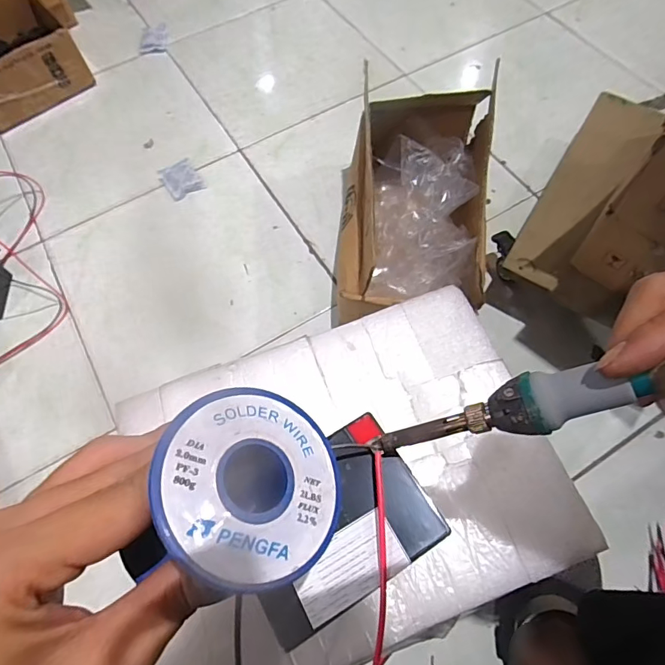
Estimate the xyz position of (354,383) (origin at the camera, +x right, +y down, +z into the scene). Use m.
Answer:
(0.017, 0.039, 0.346)

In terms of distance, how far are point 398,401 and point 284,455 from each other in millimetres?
195

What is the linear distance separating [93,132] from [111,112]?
6.1cm

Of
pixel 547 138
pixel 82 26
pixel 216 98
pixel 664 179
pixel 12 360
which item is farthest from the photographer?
pixel 82 26

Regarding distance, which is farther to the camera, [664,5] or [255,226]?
[664,5]

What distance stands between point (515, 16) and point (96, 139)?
0.940 meters

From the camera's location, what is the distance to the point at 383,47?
99.2cm

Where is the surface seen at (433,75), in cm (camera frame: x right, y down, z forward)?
(20.6, -52.3, 92.5)

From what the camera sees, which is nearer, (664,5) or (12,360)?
(12,360)

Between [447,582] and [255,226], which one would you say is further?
[255,226]

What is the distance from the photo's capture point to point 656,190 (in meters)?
0.483

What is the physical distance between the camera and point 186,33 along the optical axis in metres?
1.031

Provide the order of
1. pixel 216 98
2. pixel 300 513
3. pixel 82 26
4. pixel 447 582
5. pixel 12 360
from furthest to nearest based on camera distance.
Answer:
pixel 82 26
pixel 216 98
pixel 12 360
pixel 447 582
pixel 300 513

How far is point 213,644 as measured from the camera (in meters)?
0.274

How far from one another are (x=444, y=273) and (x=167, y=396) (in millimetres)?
454

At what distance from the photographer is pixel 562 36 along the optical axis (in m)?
0.978

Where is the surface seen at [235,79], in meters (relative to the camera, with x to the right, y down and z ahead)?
(-0.205, -0.536, 0.963)

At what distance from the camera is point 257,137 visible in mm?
904

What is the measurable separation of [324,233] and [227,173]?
0.766 feet

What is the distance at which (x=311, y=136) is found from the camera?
887 mm

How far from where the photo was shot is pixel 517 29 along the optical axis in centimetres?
99.1

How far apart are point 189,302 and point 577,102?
809 mm

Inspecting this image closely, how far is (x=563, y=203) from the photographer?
69.1cm
